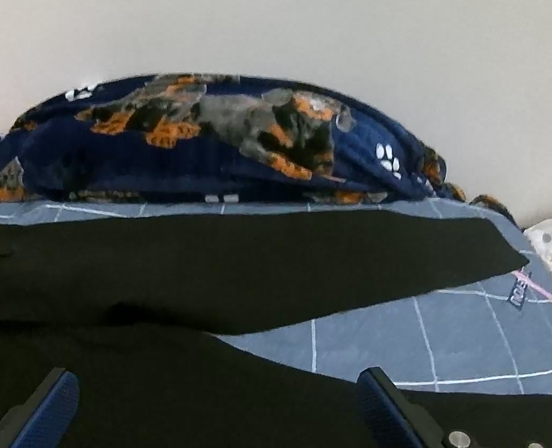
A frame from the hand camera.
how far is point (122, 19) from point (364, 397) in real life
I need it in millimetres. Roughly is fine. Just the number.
667

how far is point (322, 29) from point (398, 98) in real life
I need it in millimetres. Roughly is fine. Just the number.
192

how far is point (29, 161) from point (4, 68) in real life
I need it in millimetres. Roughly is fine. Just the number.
318

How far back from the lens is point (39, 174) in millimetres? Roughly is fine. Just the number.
432

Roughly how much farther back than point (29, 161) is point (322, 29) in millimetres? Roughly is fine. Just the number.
87

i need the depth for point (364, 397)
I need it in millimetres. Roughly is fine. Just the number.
100

